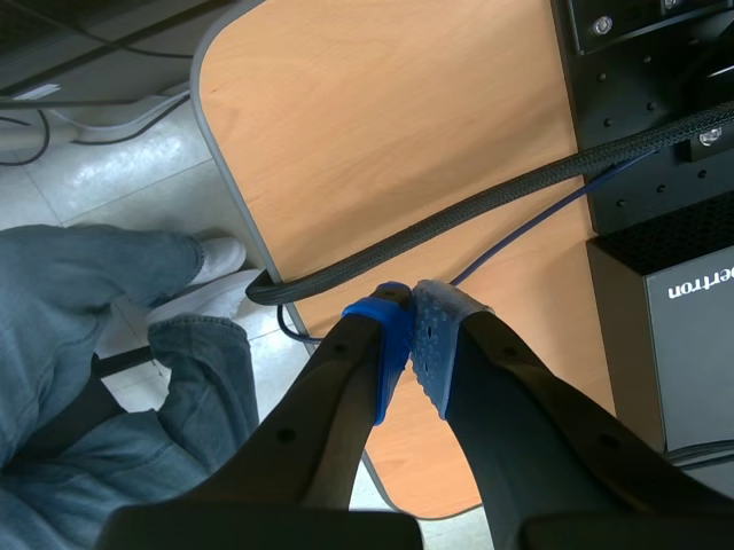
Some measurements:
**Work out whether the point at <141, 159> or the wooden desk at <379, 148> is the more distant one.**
the point at <141, 159>

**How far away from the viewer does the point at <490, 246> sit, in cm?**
34.2cm

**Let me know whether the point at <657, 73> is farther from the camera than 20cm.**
yes

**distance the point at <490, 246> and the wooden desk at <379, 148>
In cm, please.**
11.2cm

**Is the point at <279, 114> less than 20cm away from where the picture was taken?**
no

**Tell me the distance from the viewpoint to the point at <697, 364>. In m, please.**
0.301m

